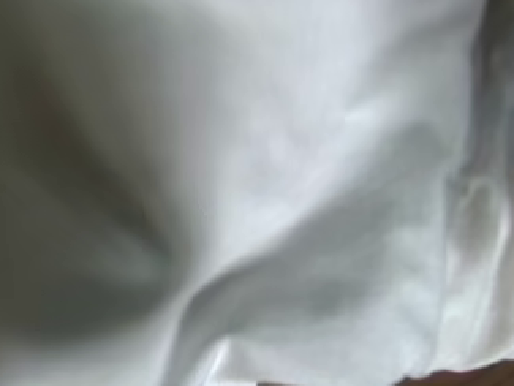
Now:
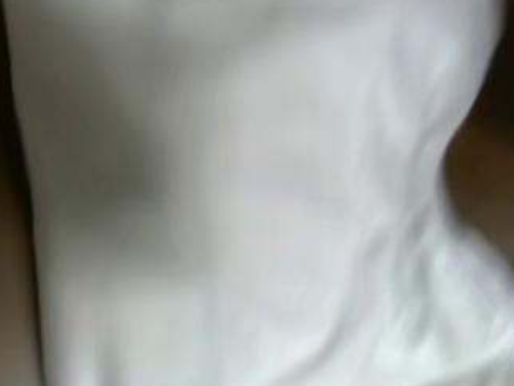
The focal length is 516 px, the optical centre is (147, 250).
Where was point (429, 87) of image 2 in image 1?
out of view
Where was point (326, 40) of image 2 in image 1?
out of view
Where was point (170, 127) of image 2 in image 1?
out of view
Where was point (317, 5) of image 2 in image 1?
out of view
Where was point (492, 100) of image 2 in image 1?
out of view
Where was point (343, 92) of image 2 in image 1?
out of view
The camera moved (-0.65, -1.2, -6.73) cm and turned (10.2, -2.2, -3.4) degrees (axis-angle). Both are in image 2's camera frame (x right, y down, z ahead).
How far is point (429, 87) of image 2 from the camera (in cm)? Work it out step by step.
Match in image 1: out of view, so can't triangulate
Depth ≈ 25.3 cm
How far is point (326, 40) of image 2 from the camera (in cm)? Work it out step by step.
Match in image 1: out of view, so can't triangulate
Depth ≈ 23.0 cm
